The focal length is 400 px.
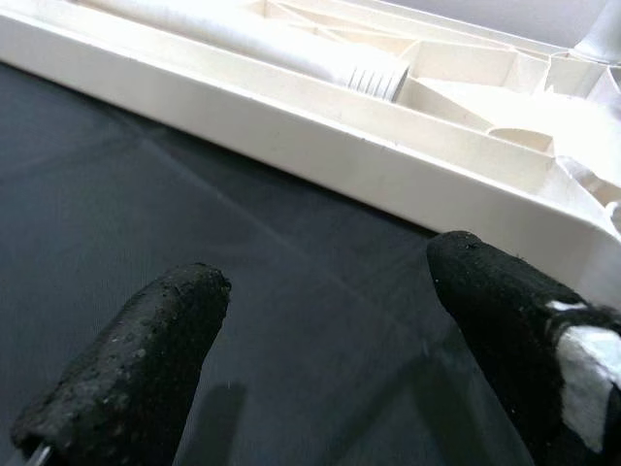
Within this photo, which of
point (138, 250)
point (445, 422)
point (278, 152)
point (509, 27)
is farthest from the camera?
point (509, 27)

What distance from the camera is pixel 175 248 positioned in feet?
0.551

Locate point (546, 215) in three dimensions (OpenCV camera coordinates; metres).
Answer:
(0.087, -0.006, 0.145)

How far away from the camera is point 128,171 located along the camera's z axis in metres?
0.203

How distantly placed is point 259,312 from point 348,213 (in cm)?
7.4

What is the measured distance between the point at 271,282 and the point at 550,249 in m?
0.109

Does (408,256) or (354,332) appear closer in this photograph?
(354,332)

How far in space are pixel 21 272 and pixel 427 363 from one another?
0.156 meters

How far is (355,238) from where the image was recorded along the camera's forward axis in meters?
0.185

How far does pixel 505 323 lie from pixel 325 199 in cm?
14.1

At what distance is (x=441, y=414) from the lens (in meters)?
0.128

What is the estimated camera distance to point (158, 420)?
0.064 meters

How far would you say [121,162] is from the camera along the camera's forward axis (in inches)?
8.17

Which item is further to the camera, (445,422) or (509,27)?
(509,27)

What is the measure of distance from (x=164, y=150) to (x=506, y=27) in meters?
0.478

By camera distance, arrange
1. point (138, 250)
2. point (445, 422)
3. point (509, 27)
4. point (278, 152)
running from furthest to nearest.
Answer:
point (509, 27), point (278, 152), point (138, 250), point (445, 422)

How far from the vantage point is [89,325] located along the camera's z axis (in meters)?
0.138

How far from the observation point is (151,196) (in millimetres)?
190

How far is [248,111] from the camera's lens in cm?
19.9

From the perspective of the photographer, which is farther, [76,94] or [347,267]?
[76,94]

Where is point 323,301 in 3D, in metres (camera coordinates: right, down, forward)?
(0.004, 0.027, 0.156)

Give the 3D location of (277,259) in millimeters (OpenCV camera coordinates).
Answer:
(-15, 12, 170)

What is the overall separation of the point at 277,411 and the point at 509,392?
0.074 meters
